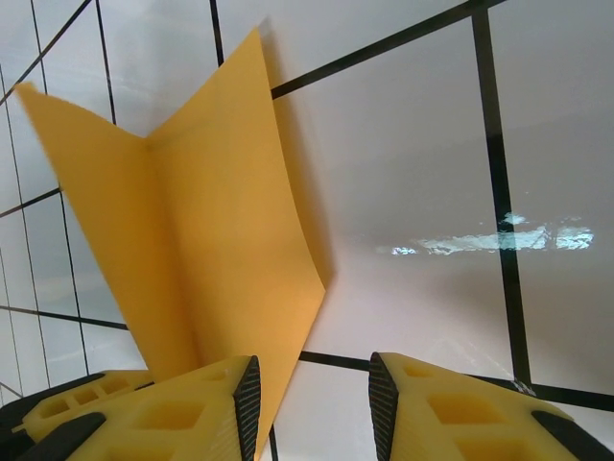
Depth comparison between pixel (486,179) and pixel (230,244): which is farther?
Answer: pixel (230,244)
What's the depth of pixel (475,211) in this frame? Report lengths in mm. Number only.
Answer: 102
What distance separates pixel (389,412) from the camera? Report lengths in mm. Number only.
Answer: 78
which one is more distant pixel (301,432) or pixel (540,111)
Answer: pixel (301,432)
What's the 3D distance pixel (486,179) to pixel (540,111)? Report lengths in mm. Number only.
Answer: 19
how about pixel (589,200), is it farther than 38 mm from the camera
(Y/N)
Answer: Y
